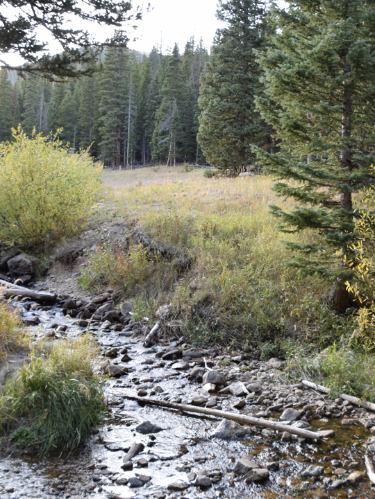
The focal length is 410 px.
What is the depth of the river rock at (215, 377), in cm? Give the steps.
Opposite edges: (202, 377), (224, 377)
True span ≈ 36.6 cm
Span in the image = 224 - 202 = 22 px
Depth = focal length · true span / span in the image = 410 · 36.6 / 22 = 682.1 cm
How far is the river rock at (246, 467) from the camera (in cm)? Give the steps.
Opposite edges: (234, 467), (260, 467)
True span ≈ 28.9 cm
Span in the image = 260 - 234 = 26 px
Depth = focal length · true span / span in the image = 410 · 28.9 / 26 = 455.7 cm
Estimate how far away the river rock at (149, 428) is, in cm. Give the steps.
Opposite edges: (135, 429), (162, 429)
True span ≈ 34.7 cm
Span in the image = 162 - 135 = 27 px
Depth = focal length · true span / span in the image = 410 · 34.7 / 27 = 526.9 cm
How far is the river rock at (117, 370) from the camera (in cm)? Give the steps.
Opposite edges: (105, 369), (129, 371)
True span ≈ 40.7 cm
Span in the image = √((129 - 105)² + (371 - 369)²) = 24 px
Depth = focal length · true span / span in the image = 410 · 40.7 / 24 = 695.3 cm
